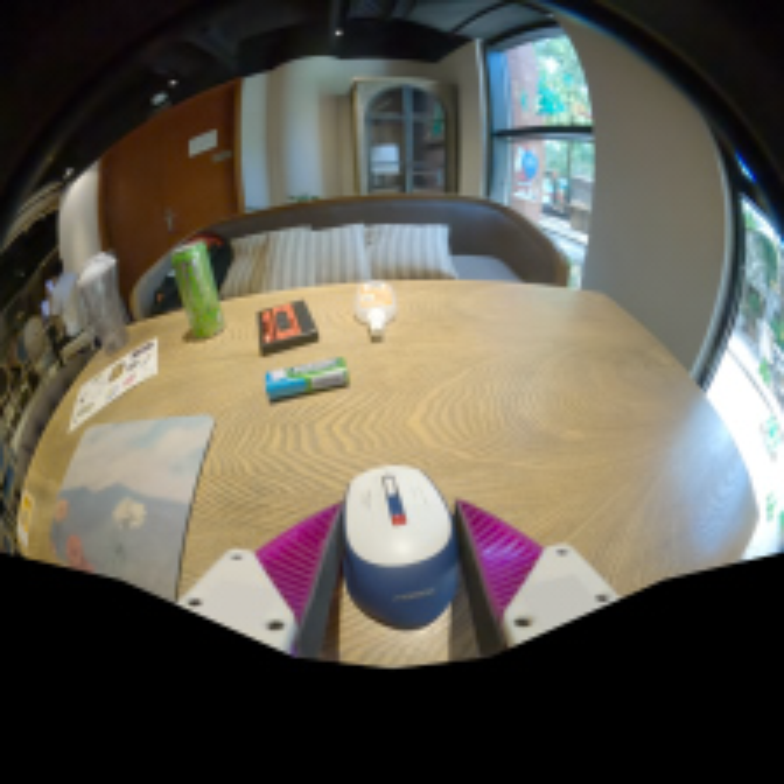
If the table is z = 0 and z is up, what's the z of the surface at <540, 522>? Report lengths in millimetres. Around 0 mm
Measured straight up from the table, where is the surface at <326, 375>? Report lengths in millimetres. Around 18 mm
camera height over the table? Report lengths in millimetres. Around 194 mm
